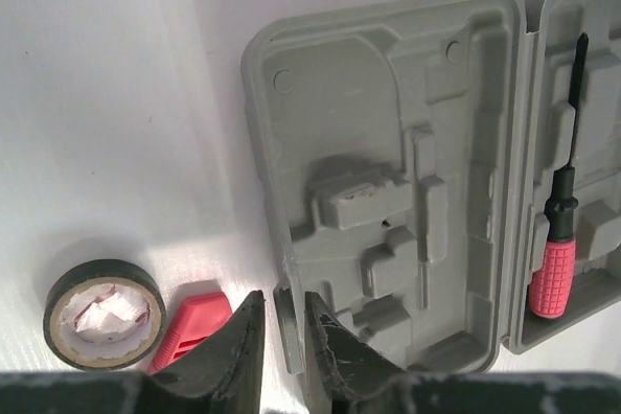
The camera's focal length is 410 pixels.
Operator: Where does the thin red-handled screwdriver at 553,277 sit laterally compared with the fingertips?
(A) left by 6.3 inches
(B) right by 6.3 inches
Robot: B
Operator: find the forward offset of the thin red-handled screwdriver at 553,277 from the fingertips along the tool axis
(A) 2.4 inches
(B) 5.2 inches
(C) 3.5 inches
(D) 1.6 inches
Robot: A
